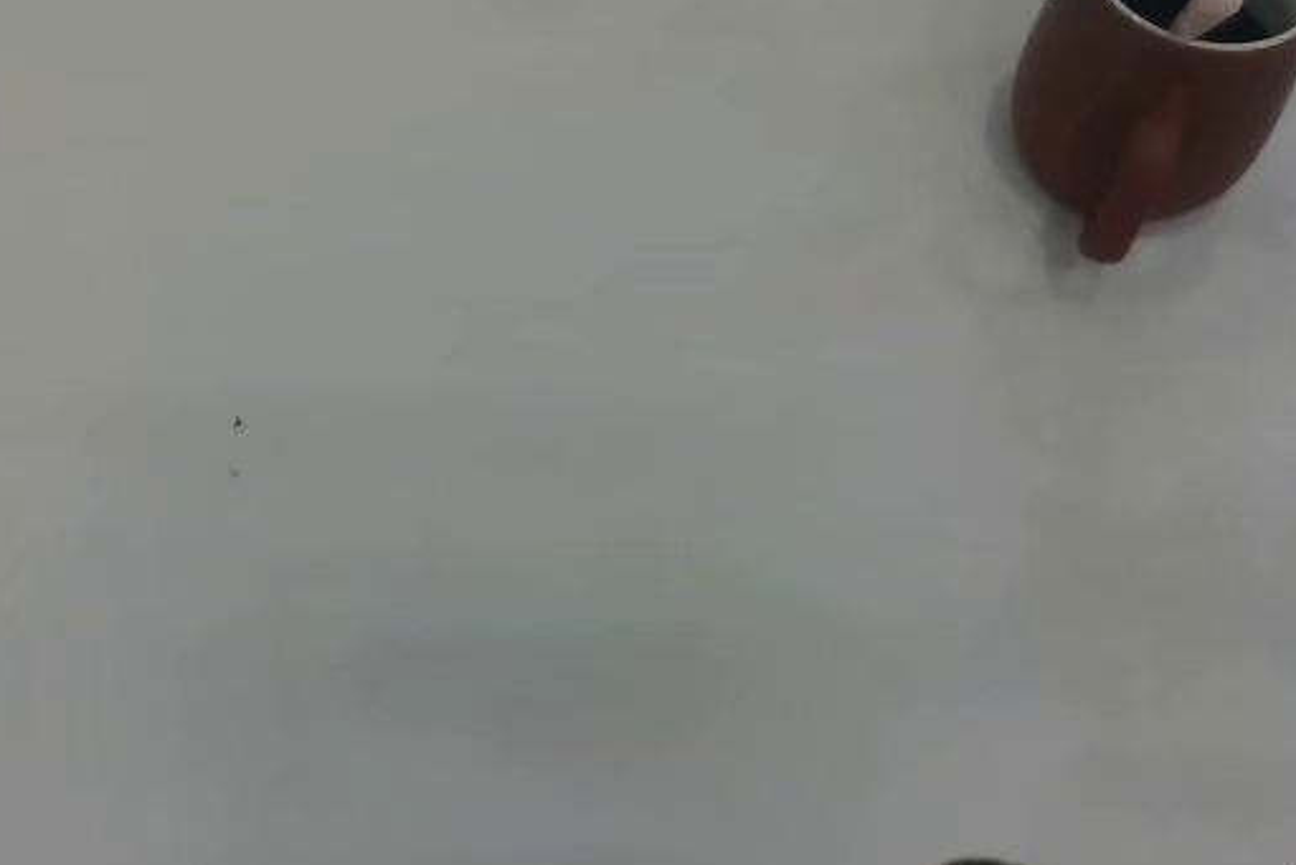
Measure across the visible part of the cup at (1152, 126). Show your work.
Real size ≈ 9.1 cm
Edges: (1010, 126), (1274, 126)
Apparent size = 1274 - 1010 = 264 px
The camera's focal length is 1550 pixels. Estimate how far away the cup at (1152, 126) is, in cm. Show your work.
Distance = focal length * real size / apparent size = 1550 * 9.1 / 264 = 53.4 cm
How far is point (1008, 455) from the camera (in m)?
0.534
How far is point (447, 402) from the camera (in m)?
0.538
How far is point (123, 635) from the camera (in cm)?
49.8
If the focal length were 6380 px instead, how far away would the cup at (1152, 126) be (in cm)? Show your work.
Distance = focal length * real size / apparent size = 6380 * 9.1 / 264 = 219.9 cm
